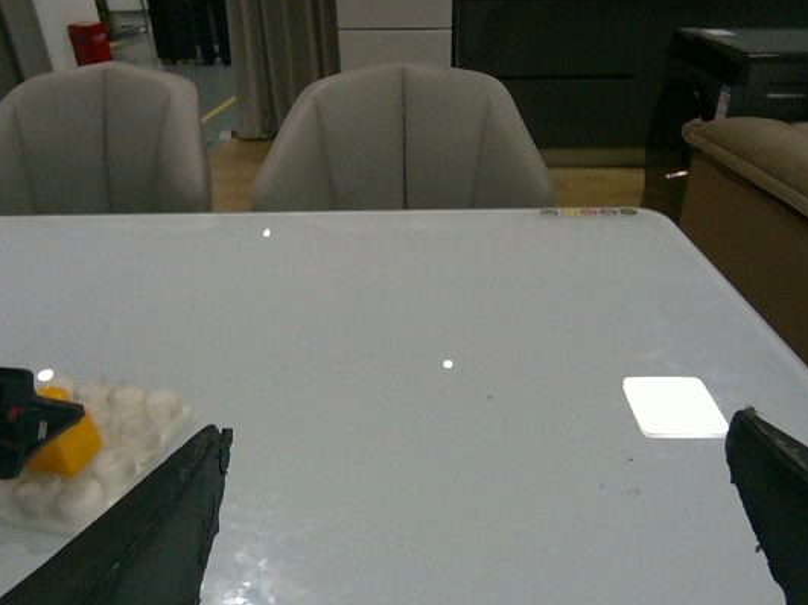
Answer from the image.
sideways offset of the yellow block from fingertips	Left: 9.1 inches
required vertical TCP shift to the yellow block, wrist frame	Down: 8.8 inches
